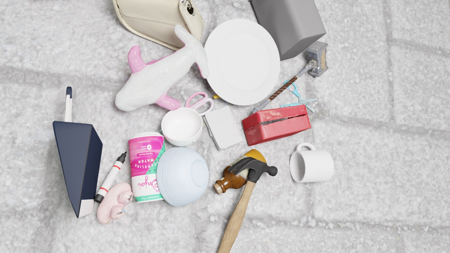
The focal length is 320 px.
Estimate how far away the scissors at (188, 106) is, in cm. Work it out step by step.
Edge pixels: (158, 131), (210, 98)
Physical size parallel to the image plane ≈ 17.2 cm
Size in pixels = sqrt((210 - 158)^2 + (131 - 98)^2) = 62 px
Distance = focal length * physical size / size in pixels = 320 * 17.2 / 62 = 88.8 cm
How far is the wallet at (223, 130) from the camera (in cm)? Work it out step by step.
Edge pixels: (214, 109), (230, 146)
Physical size parallel to the image plane ≈ 11.4 cm
Size in pixels = sqrt((230 - 214)^2 + (146 - 109)^2) = 40 px
Distance = focal length * physical size / size in pixels = 320 * 11.4 / 40 = 91.2 cm
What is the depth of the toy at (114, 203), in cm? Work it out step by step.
Edge pixels: (128, 184), (101, 223)
Physical size parallel to the image plane ≈ 11.4 cm
Size in pixels = sqrt((128 - 101)^2 + (223 - 184)^2) = 47 px
Distance = focal length * physical size / size in pixels = 320 * 11.4 / 47 = 77.6 cm
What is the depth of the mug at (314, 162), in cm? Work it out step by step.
Edge pixels: (289, 163), (333, 163)
Physical size parallel to the image plane ≈ 12.9 cm
Size in pixels = 333 - 289 = 44 px
Distance = focal length * physical size / size in pixels = 320 * 12.9 / 44 = 93.8 cm
